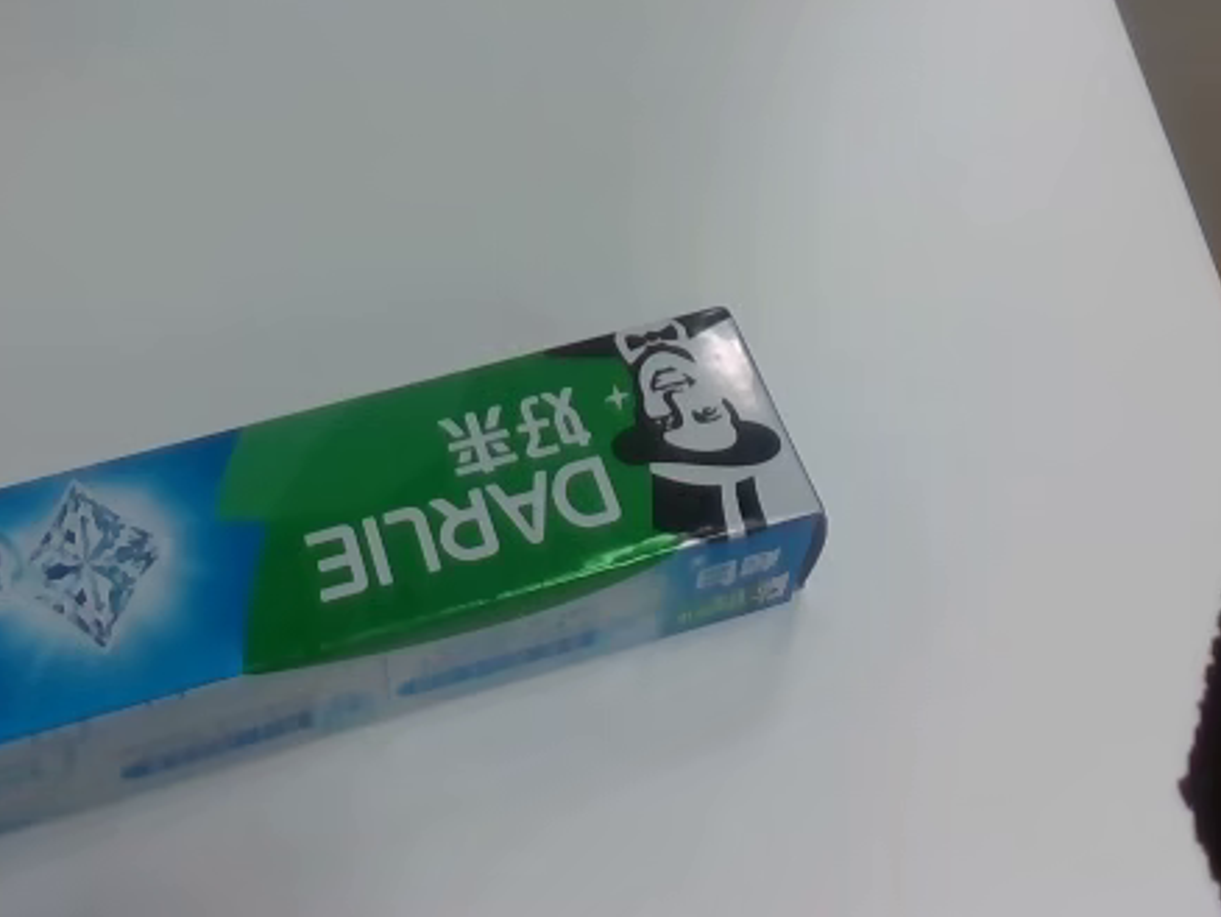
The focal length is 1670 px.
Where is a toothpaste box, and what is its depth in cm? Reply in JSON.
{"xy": [310, 589], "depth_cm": 31.6}
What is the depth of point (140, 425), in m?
0.39
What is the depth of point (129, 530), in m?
0.32
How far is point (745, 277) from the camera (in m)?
0.42
